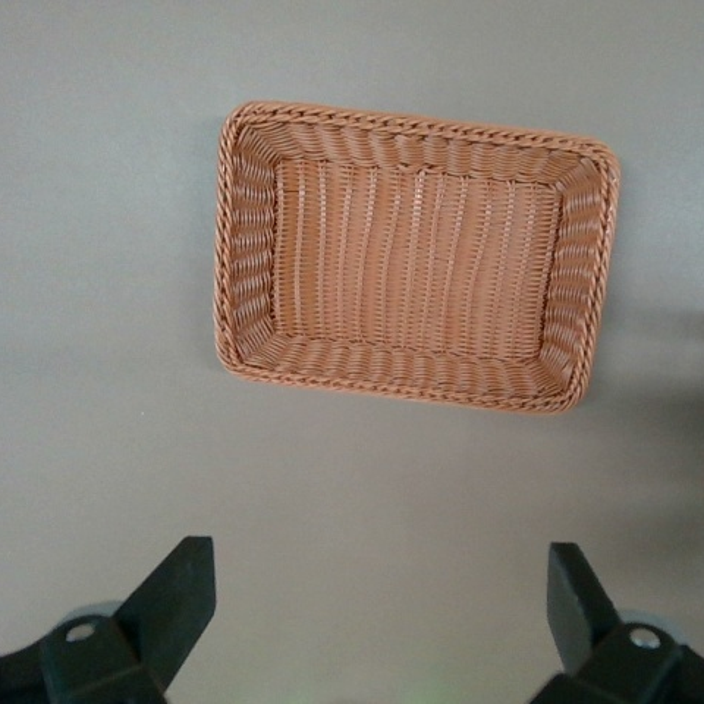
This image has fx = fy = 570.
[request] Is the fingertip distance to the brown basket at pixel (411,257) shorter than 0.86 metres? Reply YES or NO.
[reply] YES
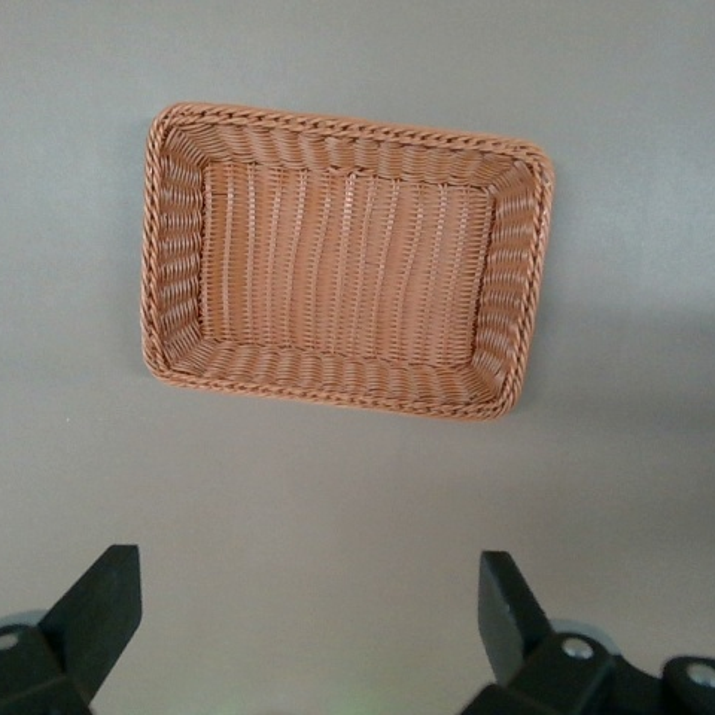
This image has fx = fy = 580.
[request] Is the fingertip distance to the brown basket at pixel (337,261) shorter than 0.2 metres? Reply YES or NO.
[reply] NO
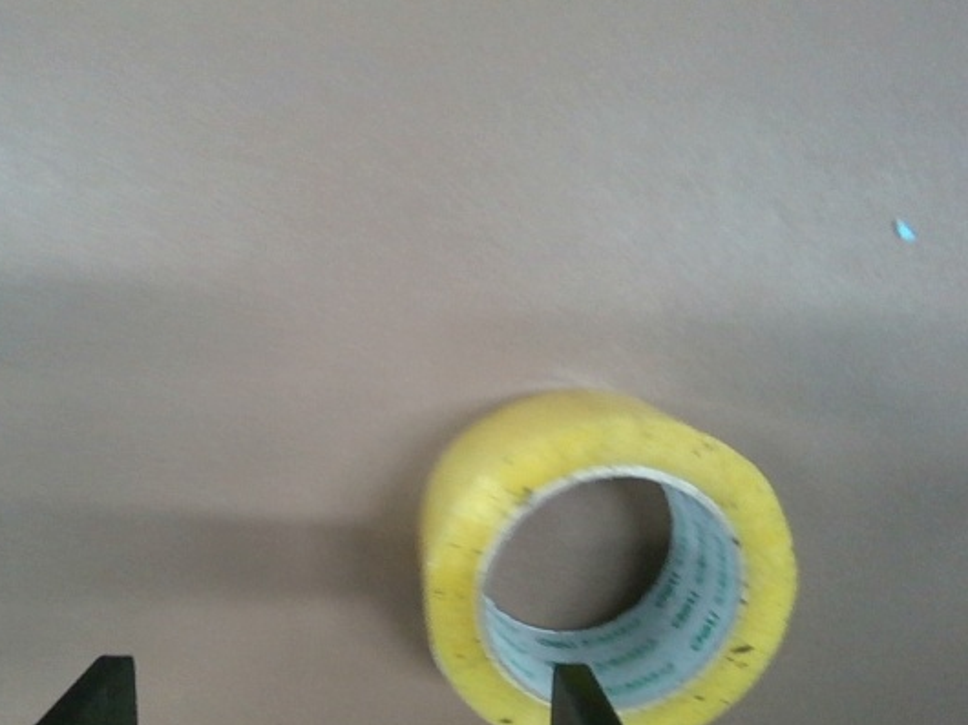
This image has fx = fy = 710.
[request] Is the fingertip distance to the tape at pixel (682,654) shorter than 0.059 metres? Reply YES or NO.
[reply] NO
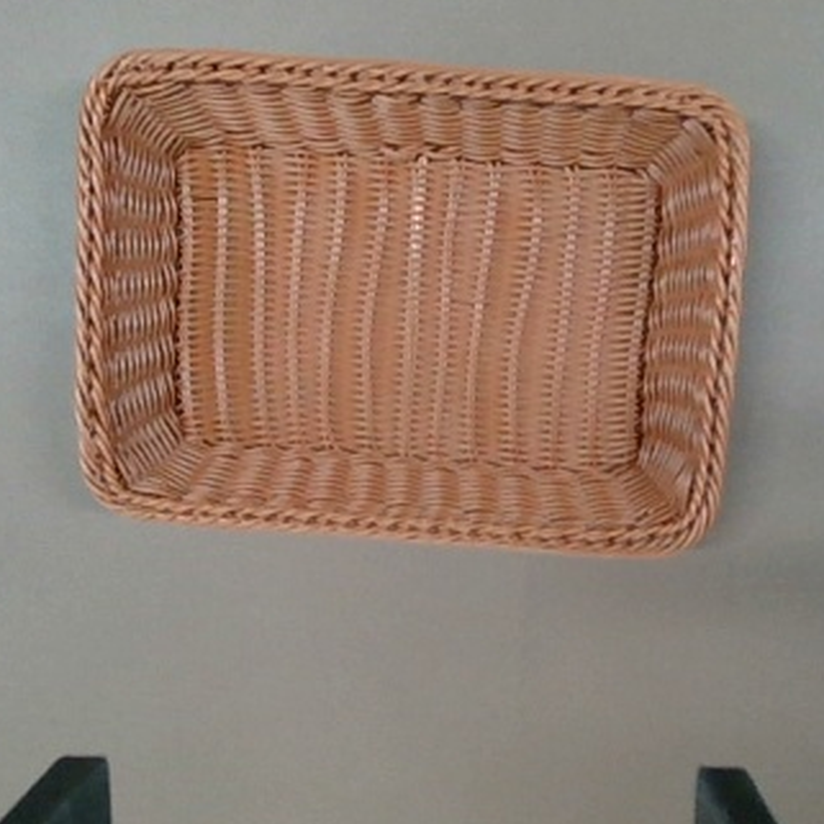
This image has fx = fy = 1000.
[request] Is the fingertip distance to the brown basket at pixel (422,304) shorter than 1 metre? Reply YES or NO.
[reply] YES
